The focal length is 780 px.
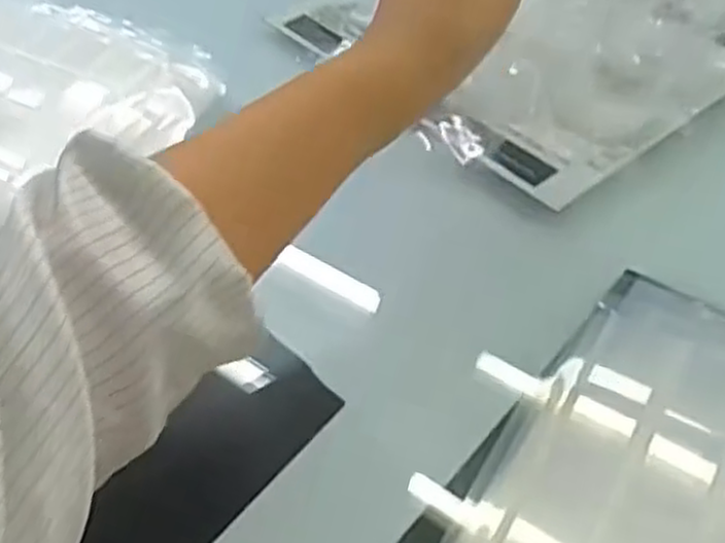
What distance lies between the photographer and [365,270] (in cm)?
43.7

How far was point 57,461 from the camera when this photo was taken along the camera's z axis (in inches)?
8.81

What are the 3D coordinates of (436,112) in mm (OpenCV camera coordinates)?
(43, -95, 471)

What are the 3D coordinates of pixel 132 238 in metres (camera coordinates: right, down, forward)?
(-0.075, -0.011, 0.247)

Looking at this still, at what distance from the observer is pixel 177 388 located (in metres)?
0.26

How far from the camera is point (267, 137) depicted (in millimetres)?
281

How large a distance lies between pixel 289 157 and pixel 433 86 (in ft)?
0.23

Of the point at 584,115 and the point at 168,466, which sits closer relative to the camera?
the point at 168,466

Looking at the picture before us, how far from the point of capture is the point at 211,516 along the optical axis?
31.5 cm

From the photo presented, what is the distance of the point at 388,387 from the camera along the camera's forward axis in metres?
0.42

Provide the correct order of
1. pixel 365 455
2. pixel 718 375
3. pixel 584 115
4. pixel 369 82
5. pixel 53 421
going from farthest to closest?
pixel 584 115 > pixel 365 455 > pixel 718 375 > pixel 369 82 > pixel 53 421

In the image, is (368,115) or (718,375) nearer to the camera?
(368,115)

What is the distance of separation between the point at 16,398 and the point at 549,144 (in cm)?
32.5

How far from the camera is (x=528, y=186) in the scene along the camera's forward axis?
1.415 ft

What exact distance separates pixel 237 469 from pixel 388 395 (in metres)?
0.12

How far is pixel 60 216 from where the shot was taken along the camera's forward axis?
0.793 ft

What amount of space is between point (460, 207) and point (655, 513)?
13.82 inches

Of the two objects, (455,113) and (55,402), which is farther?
(455,113)

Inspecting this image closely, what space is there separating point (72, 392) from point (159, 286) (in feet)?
0.14

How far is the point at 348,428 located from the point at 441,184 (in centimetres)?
14.5

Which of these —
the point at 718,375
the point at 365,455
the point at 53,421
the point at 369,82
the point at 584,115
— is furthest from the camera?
the point at 584,115

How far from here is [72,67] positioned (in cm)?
47.7

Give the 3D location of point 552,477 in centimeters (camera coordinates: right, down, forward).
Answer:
(15.0, 16.5, 63.7)
